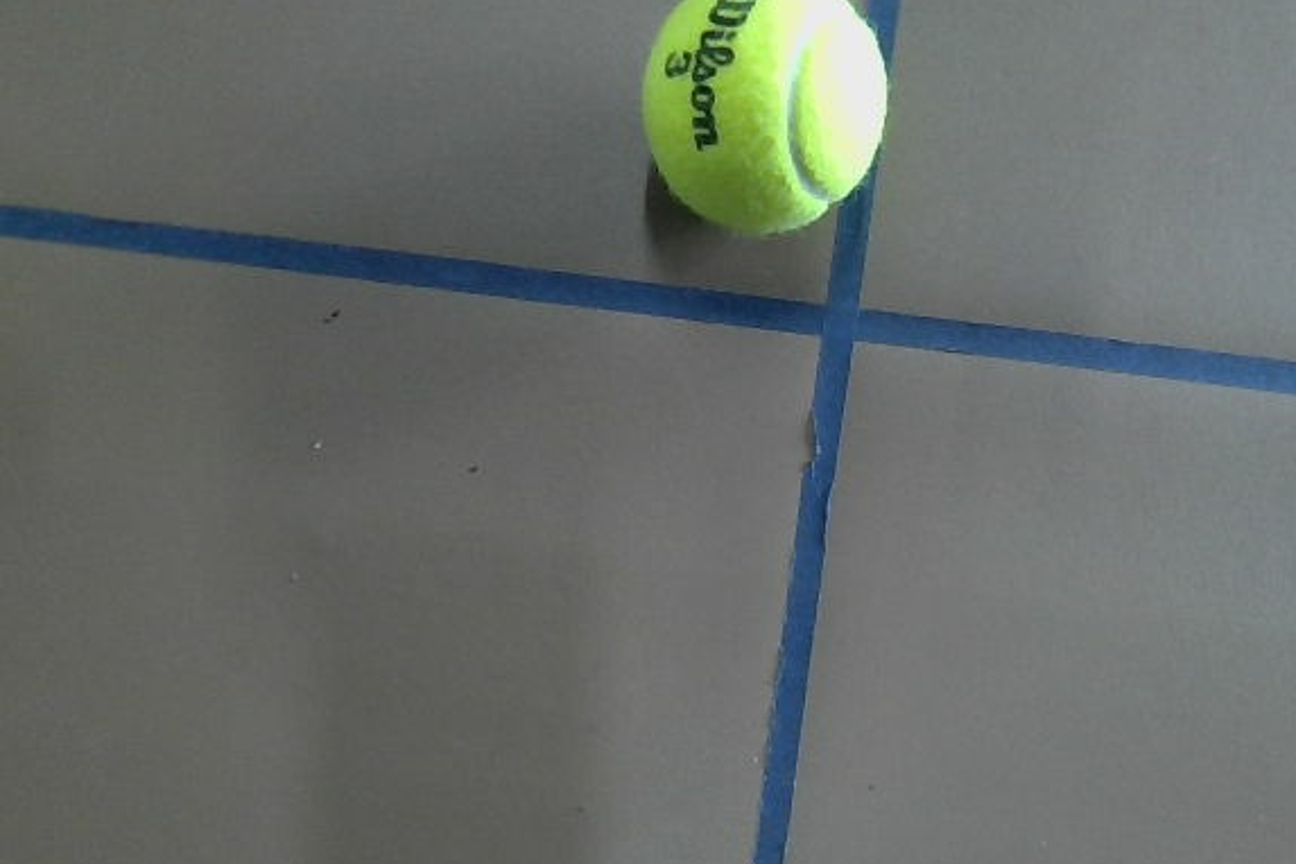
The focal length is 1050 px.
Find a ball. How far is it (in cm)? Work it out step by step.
Position in the image: (765, 80)
Edges: (643, 113), (885, 113)
Apparent size = 885 - 643 = 242 px
True size ≈ 6.4 cm
Distance from the camera = focal length * true size / apparent size = 1050 * 6.4 / 242 = 27.8 cm
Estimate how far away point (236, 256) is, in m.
0.328
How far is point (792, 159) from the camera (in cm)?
26.7
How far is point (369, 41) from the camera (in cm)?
32.4
